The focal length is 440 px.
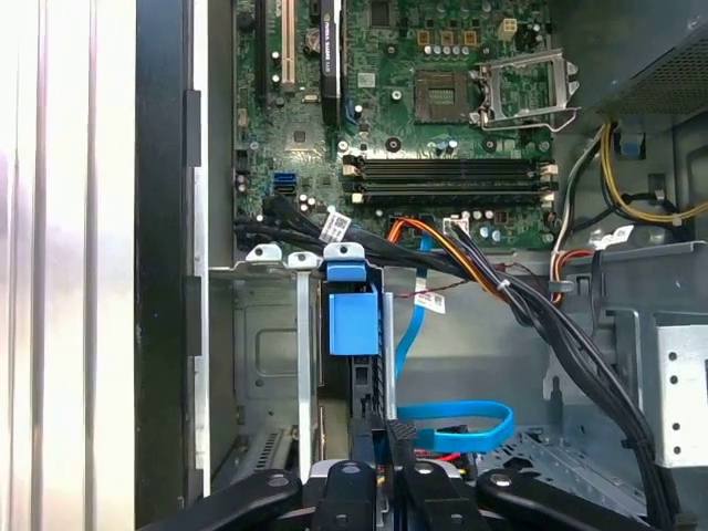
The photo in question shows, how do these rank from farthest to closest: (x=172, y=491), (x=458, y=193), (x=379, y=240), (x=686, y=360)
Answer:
(x=458, y=193) > (x=379, y=240) > (x=686, y=360) > (x=172, y=491)

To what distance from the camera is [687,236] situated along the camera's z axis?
0.333 m

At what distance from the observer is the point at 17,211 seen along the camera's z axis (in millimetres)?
338

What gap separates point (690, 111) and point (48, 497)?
55.5cm

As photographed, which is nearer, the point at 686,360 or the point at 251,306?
the point at 686,360

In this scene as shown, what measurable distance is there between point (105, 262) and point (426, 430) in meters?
0.290

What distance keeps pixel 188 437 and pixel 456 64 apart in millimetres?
318

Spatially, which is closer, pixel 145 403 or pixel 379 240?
pixel 145 403

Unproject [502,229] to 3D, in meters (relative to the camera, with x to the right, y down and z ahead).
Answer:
(0.115, -0.033, 0.335)

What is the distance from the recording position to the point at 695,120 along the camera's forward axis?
332mm

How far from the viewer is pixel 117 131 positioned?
34.5cm

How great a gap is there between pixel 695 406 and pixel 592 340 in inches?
2.99

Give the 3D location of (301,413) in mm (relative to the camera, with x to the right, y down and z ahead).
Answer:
(-22, 61, 188)

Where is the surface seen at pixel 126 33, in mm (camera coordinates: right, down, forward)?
(-182, -193, 350)

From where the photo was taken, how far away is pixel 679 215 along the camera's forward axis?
293 millimetres

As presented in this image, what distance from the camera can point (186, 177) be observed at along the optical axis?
0.173m

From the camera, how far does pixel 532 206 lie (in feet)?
1.111

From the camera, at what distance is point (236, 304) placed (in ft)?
1.113

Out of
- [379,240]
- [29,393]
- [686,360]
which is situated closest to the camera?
[686,360]

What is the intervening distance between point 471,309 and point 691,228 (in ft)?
0.583

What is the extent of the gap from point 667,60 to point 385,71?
182mm

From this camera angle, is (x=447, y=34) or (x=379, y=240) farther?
(x=447, y=34)

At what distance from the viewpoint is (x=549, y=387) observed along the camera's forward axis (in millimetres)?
291
